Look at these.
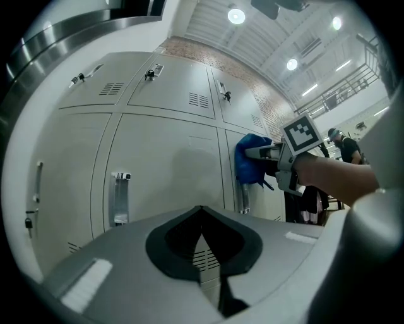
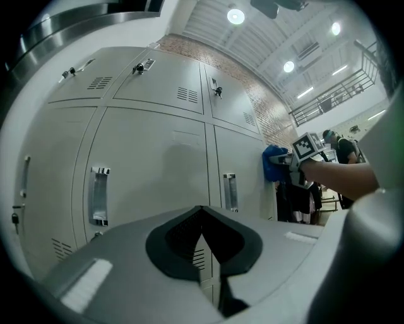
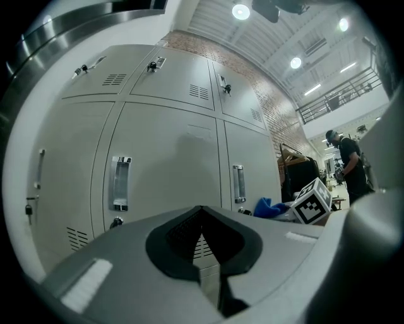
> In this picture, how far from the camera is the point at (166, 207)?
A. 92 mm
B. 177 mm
B.
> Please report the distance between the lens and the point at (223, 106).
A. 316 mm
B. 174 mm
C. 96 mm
A.
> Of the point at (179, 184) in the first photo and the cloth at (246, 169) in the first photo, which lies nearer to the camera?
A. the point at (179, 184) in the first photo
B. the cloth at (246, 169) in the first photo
A.
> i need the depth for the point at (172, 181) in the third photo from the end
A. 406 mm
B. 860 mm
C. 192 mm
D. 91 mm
C.
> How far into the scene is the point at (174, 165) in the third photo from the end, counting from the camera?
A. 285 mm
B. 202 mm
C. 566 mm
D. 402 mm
B.
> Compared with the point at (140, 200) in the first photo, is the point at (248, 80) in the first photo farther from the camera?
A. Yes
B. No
A.
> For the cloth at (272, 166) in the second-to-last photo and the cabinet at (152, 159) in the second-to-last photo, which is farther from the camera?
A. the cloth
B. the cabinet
A.
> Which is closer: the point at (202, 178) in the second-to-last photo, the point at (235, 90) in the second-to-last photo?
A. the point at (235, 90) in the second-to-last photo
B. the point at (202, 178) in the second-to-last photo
B.
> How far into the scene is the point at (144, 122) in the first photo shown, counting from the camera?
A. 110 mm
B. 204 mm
B.
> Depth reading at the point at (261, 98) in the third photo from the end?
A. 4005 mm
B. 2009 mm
B.
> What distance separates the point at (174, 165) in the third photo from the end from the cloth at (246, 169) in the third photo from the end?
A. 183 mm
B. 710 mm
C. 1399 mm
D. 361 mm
A.
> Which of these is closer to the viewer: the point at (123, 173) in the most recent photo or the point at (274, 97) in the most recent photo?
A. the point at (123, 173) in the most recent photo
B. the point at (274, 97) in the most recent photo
A.
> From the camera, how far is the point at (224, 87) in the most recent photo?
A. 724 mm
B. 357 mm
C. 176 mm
B.
